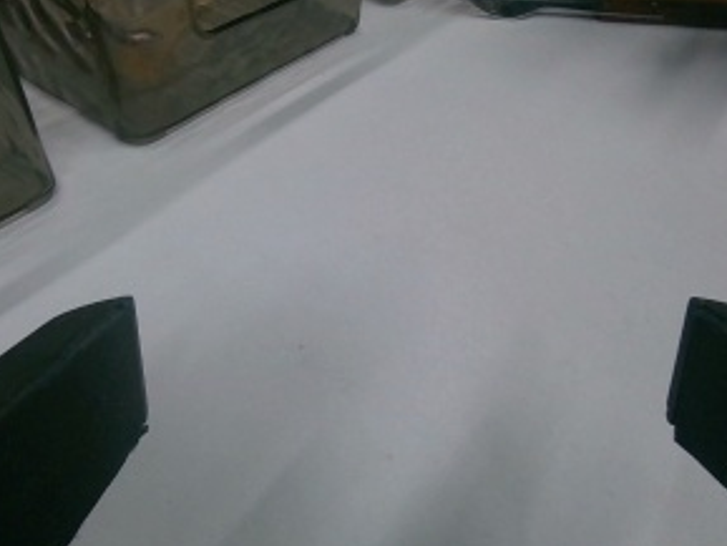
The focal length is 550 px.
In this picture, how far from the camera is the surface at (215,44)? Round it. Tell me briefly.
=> Roughly 21 centimeters from the viewpoint.
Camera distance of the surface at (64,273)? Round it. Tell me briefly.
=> Close to 16 centimeters.
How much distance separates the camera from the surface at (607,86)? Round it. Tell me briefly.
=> 28 centimeters or so.
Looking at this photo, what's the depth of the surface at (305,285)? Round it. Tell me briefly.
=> 17 centimeters, roughly.
